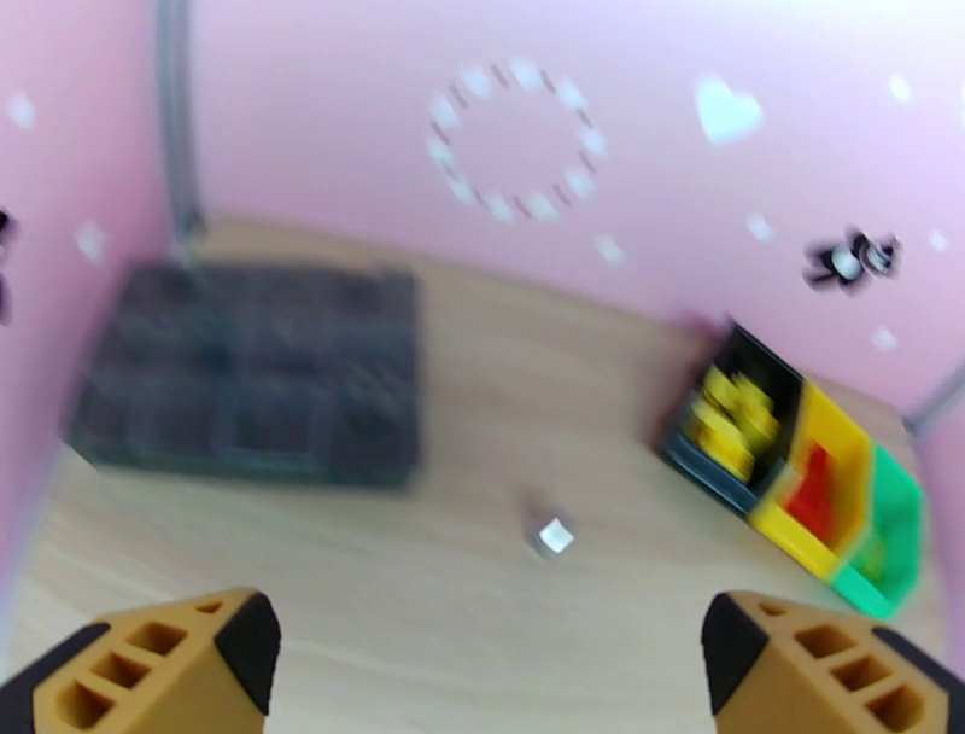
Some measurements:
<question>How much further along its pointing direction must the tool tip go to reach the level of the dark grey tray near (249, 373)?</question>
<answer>25.6 centimeters.</answer>
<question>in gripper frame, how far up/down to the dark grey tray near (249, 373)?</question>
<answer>7.5 centimeters down.</answer>
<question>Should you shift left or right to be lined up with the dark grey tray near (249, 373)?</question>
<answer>Left.</answer>
